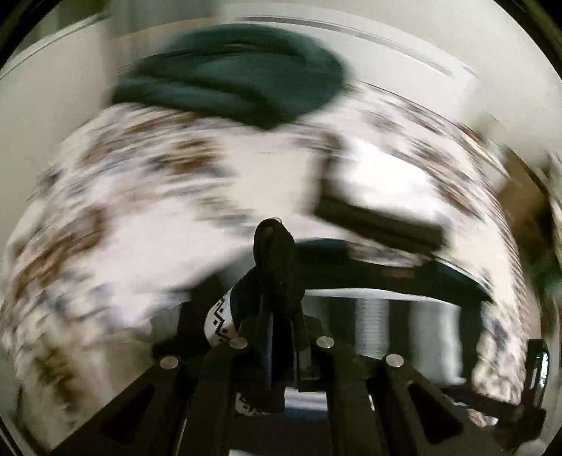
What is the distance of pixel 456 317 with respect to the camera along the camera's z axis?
0.311 m

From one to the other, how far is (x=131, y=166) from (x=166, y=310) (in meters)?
0.390

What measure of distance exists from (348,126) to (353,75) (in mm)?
803

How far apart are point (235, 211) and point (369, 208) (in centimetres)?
25.8

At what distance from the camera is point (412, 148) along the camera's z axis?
0.710 meters

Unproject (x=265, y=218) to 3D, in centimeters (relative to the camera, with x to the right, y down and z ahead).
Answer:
(-3.0, -1.9, 43.2)

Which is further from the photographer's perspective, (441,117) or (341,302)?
(441,117)

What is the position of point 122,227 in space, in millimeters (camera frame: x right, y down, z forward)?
(-317, -5, 371)

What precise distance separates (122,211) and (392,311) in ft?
1.820

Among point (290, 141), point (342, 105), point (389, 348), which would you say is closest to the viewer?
point (389, 348)

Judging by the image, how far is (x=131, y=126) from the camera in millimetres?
574

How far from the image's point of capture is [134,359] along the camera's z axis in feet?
0.802

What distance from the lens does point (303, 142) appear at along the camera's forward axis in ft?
1.964

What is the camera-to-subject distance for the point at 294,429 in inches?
8.15

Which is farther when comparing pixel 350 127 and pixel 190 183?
pixel 350 127

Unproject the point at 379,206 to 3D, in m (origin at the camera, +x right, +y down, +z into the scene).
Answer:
(0.188, -0.043, 0.398)

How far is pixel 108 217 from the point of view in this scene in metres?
0.377

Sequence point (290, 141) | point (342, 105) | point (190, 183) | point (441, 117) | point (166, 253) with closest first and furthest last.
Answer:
1. point (166, 253)
2. point (190, 183)
3. point (290, 141)
4. point (342, 105)
5. point (441, 117)

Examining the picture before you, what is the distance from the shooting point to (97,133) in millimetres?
553

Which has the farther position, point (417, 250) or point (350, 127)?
point (350, 127)

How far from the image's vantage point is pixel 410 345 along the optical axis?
11.17 inches

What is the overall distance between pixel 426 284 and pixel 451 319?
0.092 m

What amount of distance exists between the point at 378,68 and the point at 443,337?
4.813 ft
